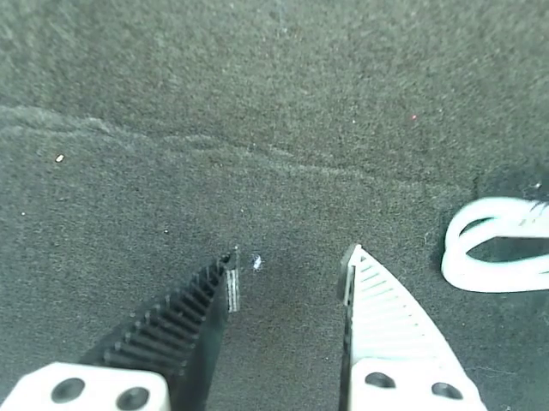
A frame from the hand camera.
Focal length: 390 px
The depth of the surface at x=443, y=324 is 8.0 inches.
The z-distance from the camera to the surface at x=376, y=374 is 3.0 inches.
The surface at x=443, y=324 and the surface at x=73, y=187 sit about 7.4 inches from each other.
